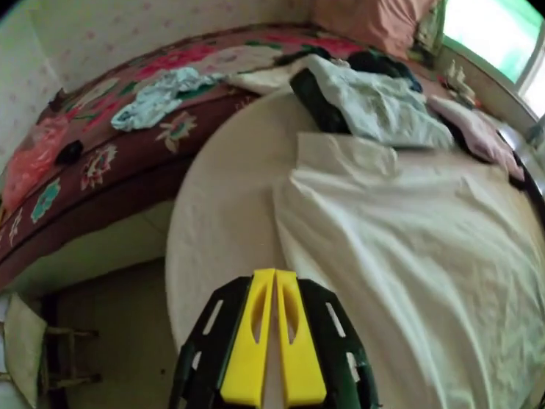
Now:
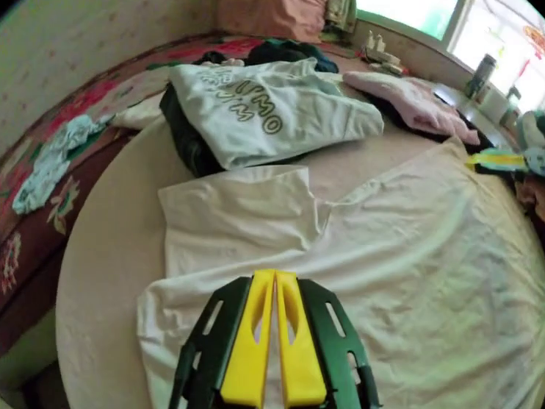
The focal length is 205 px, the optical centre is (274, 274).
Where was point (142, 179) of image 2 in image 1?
[276, 128]
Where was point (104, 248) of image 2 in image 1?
[243, 162]
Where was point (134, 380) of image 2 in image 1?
[257, 252]
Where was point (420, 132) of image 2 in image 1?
[477, 157]
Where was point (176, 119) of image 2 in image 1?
[314, 96]
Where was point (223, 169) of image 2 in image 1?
[351, 135]
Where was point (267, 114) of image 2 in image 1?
[380, 113]
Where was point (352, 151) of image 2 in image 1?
[426, 155]
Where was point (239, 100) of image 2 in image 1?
[363, 98]
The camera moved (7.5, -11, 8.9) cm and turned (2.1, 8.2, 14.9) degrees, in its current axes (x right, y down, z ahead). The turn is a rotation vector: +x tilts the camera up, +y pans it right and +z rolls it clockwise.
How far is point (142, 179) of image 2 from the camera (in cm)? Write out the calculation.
Match in image 1: (276, 128)
Lens distortion: too large to triangulate
Estimated depth ~ 23.3 cm
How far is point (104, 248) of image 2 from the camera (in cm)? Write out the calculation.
Match in image 1: (243, 162)
Lens distortion: too large to triangulate
Estimated depth ~ 19.9 cm
